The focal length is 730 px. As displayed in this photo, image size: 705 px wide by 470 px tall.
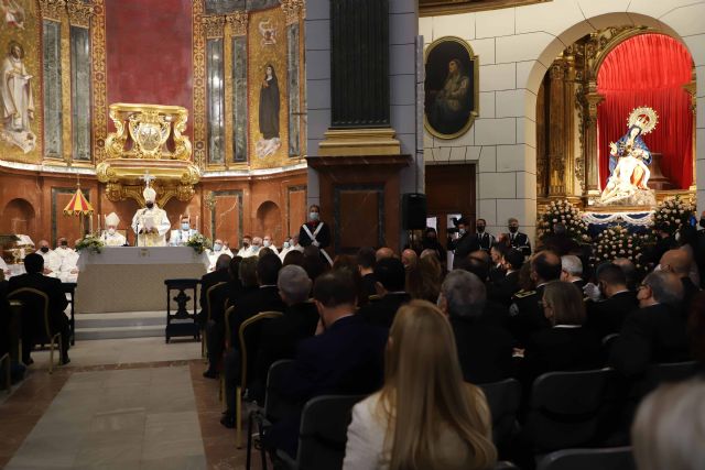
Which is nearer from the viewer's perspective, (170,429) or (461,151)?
(170,429)

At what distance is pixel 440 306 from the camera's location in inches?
135

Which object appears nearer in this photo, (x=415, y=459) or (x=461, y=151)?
(x=415, y=459)

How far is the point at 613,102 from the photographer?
16.4 m

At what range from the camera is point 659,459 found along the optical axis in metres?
0.95

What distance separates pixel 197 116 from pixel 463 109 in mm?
8127

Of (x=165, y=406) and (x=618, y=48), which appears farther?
(x=618, y=48)

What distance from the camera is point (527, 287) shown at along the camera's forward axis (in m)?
5.27

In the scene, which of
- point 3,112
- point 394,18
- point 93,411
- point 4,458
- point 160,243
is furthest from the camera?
point 3,112

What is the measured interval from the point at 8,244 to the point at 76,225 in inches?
111

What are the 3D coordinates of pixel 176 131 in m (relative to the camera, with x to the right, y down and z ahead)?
(-4.48, -2.64, 18.69)

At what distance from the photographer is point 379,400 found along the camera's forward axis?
77.3 inches

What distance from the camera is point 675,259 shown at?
492 cm

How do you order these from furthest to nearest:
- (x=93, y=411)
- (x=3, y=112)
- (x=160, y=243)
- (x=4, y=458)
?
(x=3, y=112) → (x=160, y=243) → (x=93, y=411) → (x=4, y=458)

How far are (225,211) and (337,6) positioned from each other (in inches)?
403

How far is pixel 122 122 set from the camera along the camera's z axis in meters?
18.1

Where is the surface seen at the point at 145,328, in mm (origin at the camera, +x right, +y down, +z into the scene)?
(-2824, 1280, 10023)

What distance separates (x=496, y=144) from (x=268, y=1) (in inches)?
310

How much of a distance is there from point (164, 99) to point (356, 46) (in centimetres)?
1085

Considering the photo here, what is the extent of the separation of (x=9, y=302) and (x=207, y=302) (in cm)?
187

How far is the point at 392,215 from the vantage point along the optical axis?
30.0 ft

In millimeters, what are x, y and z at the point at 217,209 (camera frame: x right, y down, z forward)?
(-3489, -655, 18953)

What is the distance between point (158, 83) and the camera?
749 inches
